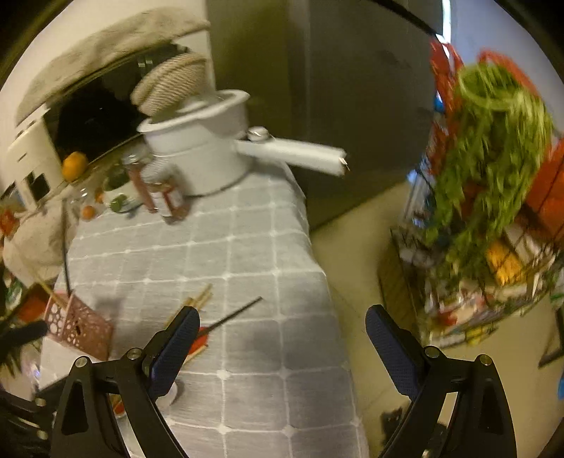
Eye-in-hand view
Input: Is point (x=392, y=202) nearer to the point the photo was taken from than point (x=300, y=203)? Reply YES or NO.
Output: NO
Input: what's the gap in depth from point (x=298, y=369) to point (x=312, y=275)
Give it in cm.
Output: 8.1cm
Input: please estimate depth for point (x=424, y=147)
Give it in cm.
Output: 87.6cm
